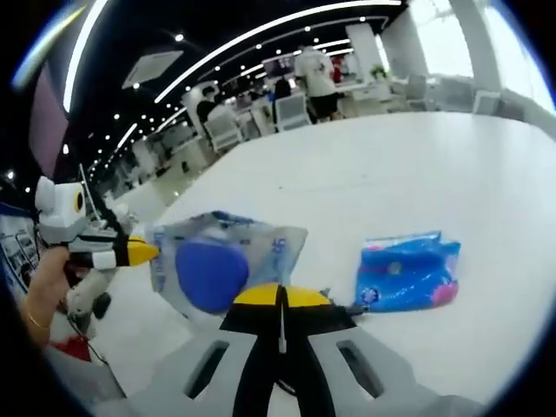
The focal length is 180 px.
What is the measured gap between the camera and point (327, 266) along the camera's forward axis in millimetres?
233

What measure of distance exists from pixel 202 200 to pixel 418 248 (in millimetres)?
587

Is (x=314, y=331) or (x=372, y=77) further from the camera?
(x=372, y=77)

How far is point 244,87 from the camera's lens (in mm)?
2844

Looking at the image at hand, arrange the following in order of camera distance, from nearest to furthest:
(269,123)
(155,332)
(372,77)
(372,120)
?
(155,332) → (372,120) → (372,77) → (269,123)

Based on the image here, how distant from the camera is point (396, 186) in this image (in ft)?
0.999

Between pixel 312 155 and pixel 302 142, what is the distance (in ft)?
0.548

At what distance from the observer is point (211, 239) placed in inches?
7.13

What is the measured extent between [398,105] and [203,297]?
3013 mm

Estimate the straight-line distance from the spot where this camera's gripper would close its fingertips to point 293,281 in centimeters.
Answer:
11.6

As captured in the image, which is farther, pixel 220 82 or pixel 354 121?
pixel 220 82

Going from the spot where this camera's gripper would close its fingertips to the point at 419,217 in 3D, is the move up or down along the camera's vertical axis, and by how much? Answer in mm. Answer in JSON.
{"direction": "up", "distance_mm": 36}

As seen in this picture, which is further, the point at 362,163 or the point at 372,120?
the point at 372,120

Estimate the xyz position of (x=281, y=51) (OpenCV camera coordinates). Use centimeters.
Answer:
(0.2, -440.5, 394.8)

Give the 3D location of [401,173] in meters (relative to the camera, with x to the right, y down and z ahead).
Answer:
(0.255, -0.068, 0.329)

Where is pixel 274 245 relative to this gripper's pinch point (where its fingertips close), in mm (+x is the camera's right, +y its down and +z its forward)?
(-18, -21, 25)

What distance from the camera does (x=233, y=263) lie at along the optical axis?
161 millimetres

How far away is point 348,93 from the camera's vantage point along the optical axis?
7.136 ft

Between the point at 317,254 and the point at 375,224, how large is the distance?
10.1 centimetres

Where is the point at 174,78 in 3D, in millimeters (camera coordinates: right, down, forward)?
(-2634, -3097, 3147)

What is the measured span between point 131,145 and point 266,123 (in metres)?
3.840

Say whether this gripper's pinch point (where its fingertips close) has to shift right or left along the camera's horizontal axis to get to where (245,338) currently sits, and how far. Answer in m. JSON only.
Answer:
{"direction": "left", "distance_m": 0.026}

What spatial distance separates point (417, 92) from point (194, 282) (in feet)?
9.303

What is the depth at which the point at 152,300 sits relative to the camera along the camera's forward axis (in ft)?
0.892

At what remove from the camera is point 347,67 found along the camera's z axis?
13.011 feet

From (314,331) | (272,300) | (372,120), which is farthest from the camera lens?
(372,120)

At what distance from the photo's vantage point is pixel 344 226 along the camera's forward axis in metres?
0.279
